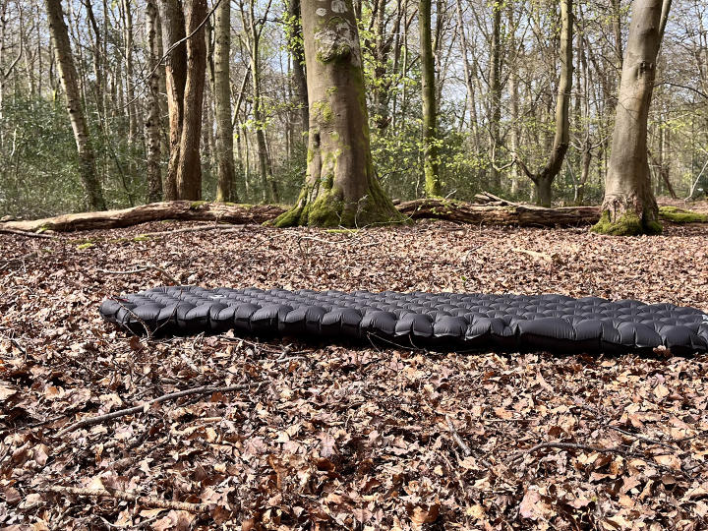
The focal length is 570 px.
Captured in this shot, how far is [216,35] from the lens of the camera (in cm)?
1052

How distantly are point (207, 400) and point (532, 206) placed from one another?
22.5 feet

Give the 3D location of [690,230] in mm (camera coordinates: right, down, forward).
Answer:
(4744, -491, 7727)

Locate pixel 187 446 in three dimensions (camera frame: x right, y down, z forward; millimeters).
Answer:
(-682, 747, 2401)

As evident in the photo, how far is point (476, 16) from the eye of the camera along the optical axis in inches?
711

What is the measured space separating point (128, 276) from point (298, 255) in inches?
65.4

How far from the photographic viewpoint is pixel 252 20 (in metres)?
16.5

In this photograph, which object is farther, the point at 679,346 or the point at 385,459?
the point at 679,346

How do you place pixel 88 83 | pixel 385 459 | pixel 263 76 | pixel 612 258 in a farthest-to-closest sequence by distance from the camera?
pixel 263 76 → pixel 88 83 → pixel 612 258 → pixel 385 459

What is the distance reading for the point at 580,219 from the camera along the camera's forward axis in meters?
8.15

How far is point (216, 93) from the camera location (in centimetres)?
1062

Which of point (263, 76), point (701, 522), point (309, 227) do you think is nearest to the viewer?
point (701, 522)

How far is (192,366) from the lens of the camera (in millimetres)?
3160

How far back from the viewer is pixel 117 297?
13.0 ft

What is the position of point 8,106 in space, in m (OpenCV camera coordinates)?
(-6.97, -3.22, 12.07)

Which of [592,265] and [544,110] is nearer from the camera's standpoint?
[592,265]

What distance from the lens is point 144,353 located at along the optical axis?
3.35m

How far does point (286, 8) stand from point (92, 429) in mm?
13080

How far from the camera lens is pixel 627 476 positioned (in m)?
2.03

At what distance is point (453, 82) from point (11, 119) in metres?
17.4

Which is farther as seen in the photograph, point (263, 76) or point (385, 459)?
point (263, 76)

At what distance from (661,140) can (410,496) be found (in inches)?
937

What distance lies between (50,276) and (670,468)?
4.73 metres
